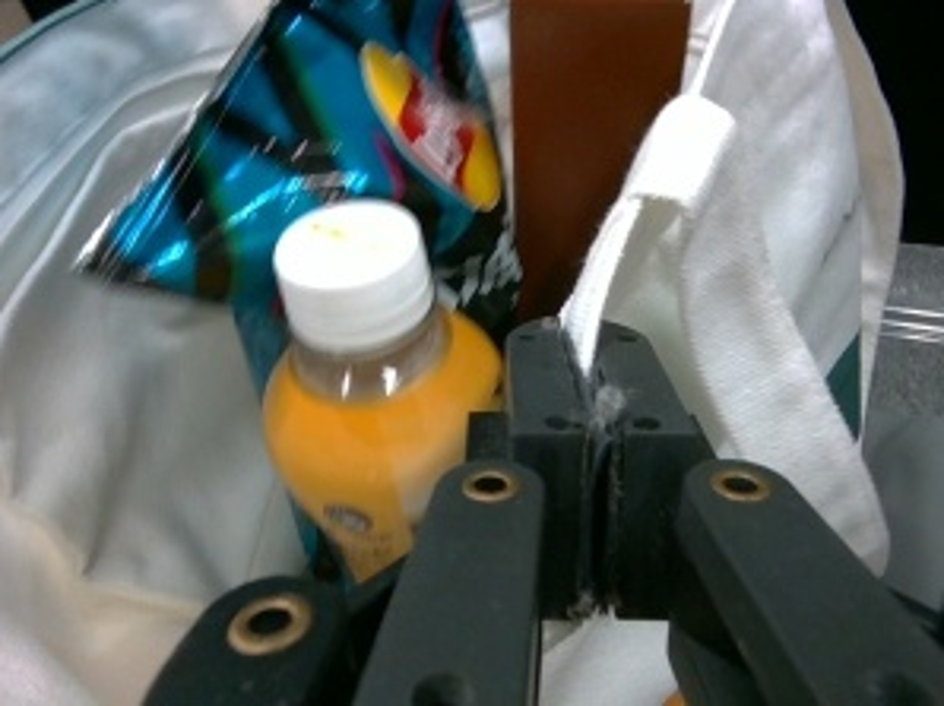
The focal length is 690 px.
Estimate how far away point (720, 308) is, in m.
0.13
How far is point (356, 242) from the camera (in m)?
0.14
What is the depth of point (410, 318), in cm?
14.2
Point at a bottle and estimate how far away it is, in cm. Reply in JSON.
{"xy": [388, 368], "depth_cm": 14.6}
